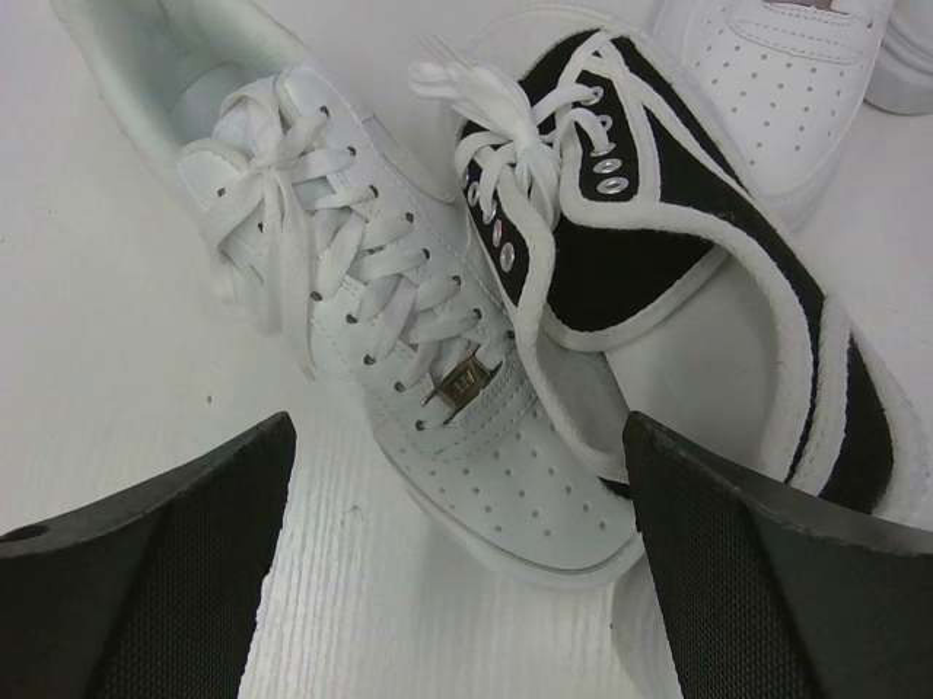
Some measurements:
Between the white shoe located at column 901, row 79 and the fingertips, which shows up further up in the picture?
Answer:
In the picture, the white shoe located at column 901, row 79 appears further up.
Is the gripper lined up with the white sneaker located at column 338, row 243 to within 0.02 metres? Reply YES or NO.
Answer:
NO.
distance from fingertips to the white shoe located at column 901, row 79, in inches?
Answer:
10.9 inches from the fingertips.
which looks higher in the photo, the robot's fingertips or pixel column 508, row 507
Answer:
In the photo, the robot's fingertips appear higher than pixel column 508, row 507.
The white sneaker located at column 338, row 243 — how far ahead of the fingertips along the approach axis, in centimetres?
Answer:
Close to 5.4 centimetres.
